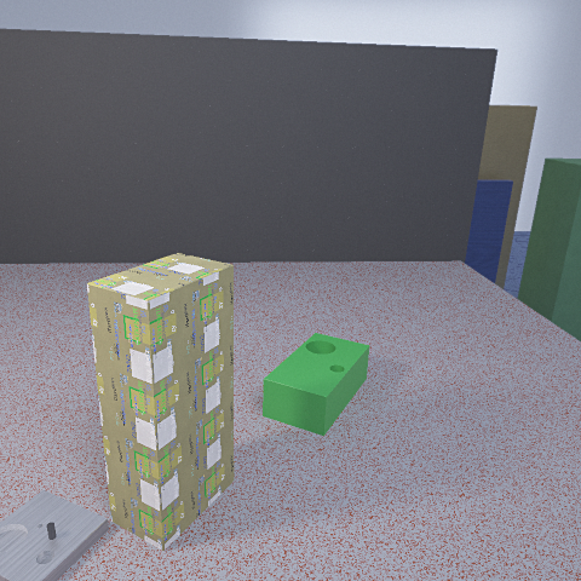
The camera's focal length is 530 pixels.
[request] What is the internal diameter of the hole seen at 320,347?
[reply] 0.045 m
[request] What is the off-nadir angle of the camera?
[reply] 70°
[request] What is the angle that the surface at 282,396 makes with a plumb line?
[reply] 0°
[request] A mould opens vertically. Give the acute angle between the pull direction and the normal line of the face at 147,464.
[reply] 90°
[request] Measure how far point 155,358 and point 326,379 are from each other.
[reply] 0.321 m
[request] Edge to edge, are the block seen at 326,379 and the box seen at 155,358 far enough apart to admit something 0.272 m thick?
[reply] No
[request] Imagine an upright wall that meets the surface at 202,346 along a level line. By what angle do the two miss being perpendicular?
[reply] 90°
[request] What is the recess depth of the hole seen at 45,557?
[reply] 0.010 m
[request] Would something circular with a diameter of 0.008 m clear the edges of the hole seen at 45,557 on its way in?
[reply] Yes
